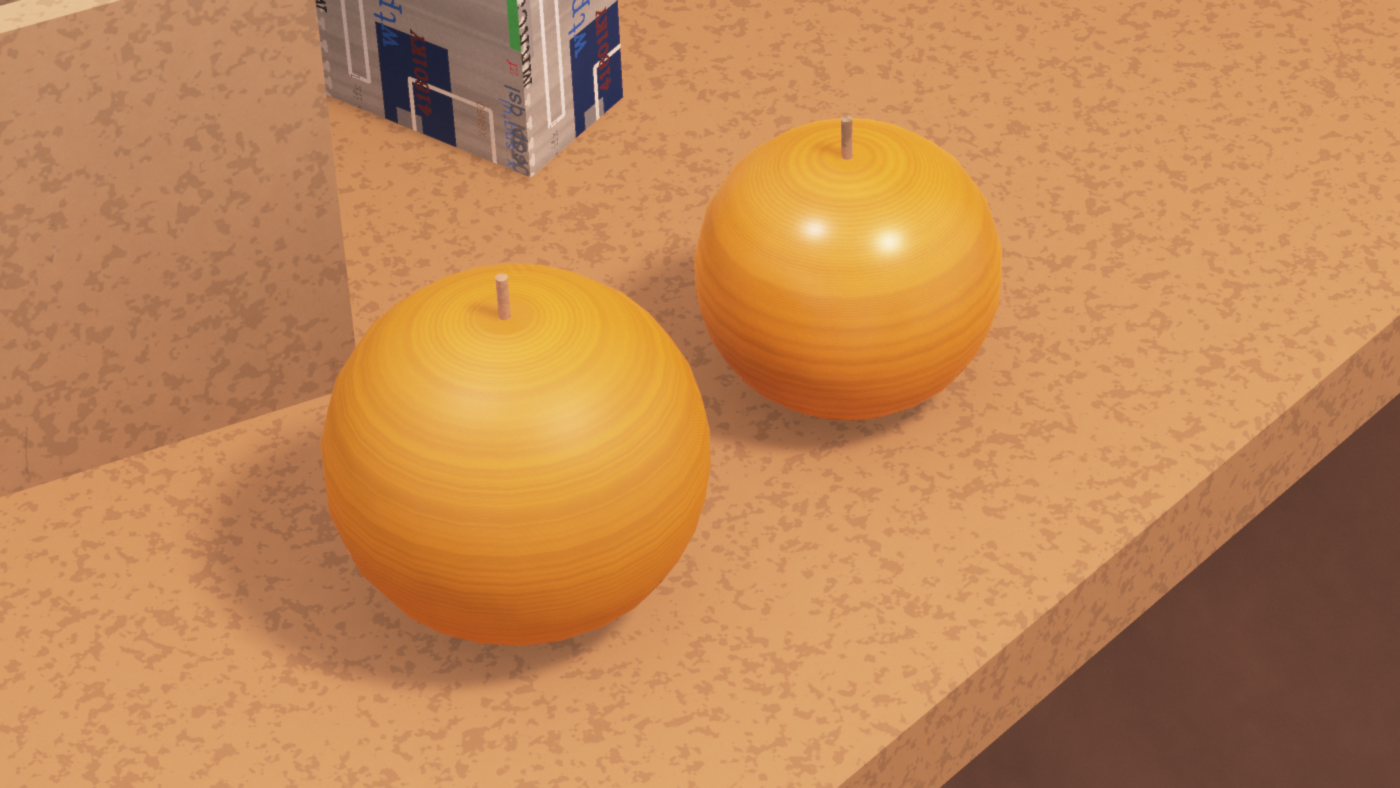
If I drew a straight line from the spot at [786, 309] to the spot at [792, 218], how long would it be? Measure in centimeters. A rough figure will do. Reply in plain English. About 2 centimetres apart.
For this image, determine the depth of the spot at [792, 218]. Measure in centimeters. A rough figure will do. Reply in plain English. Looks like 85 centimetres.
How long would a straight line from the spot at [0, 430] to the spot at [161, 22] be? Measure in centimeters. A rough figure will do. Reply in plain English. About 11 centimetres apart.
